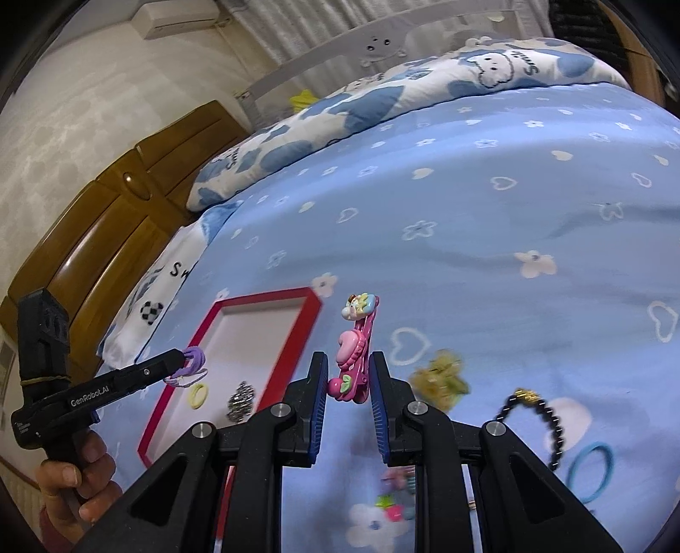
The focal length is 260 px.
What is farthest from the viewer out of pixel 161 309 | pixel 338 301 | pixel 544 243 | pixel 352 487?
pixel 161 309

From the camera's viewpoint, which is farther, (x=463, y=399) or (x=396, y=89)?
(x=396, y=89)

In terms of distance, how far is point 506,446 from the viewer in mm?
53

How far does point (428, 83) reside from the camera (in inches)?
23.98

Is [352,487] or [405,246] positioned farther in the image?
[405,246]

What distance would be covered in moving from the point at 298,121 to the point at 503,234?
0.933 meters

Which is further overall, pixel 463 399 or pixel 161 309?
pixel 161 309

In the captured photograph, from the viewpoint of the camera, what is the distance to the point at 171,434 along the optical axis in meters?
0.265

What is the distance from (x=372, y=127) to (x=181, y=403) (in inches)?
34.74

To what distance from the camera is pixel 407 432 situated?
2.72 inches

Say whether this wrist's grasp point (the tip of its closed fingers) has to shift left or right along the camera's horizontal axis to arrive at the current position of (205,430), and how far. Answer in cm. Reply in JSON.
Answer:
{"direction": "left", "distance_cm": 4.2}

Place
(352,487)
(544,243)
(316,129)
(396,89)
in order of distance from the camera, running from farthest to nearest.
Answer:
(316,129), (396,89), (544,243), (352,487)

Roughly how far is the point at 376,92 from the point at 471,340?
2.852ft

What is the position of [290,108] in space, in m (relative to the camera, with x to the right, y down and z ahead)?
(-0.347, -1.155, 1.329)

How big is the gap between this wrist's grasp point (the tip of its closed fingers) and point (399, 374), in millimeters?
87

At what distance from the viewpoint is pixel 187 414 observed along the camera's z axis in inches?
11.01

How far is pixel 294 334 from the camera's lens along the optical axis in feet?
0.846

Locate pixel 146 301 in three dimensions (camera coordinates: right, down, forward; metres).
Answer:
(-0.562, 0.027, 0.584)

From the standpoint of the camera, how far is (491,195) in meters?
0.277

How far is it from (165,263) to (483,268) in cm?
91.2

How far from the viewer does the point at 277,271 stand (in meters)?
0.406

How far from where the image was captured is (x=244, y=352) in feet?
1.024

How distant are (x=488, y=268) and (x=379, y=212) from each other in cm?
19.7

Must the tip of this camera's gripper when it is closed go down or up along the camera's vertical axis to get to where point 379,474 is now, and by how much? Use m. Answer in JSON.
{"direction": "down", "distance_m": 0.090}

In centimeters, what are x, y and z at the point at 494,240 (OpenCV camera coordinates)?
(15.3, -5.2, 23.3)

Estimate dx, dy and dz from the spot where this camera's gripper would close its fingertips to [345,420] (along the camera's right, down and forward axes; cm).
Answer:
(-0.1, 6.6, 6.2)

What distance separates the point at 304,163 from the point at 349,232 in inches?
20.85
